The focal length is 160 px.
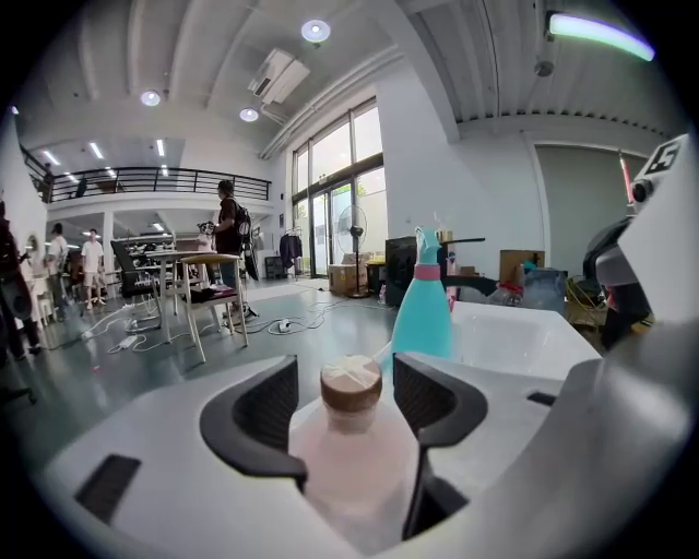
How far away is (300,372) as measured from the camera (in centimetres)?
89.8

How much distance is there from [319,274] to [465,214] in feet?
12.630

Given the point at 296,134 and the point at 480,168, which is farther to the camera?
the point at 296,134

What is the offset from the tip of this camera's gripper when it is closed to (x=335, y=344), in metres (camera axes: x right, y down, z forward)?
(-0.108, 0.476, 1.120)

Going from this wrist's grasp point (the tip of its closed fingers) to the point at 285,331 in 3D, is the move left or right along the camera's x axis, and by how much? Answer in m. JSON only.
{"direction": "left", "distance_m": 0.599}

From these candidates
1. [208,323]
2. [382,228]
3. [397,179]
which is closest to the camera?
[208,323]

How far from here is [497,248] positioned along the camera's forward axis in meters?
1.768

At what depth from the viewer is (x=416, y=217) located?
2456mm

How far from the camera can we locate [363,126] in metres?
3.167

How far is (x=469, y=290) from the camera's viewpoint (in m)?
1.485

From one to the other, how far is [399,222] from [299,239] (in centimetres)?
317.5

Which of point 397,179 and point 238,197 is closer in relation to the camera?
point 397,179

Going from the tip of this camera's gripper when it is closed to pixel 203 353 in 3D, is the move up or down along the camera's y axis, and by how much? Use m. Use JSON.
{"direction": "down", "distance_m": 0.546}

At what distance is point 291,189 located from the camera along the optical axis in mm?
5083

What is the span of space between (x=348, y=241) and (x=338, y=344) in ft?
9.471

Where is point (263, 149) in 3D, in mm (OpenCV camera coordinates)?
(-3262, -4931, 4969)

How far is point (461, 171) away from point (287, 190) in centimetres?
503.9

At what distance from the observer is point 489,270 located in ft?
6.113

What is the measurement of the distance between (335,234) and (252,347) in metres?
3.409

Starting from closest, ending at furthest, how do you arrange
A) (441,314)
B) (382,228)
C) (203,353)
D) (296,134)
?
(441,314)
(203,353)
(382,228)
(296,134)

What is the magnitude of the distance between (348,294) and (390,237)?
1222mm

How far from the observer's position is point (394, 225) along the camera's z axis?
2.707 m

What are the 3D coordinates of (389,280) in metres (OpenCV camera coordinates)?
(0.521, 0.040, 2.070)

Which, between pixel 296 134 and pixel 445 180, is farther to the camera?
pixel 296 134

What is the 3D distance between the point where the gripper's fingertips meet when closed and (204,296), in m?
1.263

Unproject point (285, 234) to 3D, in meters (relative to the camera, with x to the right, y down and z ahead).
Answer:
(-2.049, -1.394, 5.070)

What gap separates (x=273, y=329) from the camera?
1497 mm
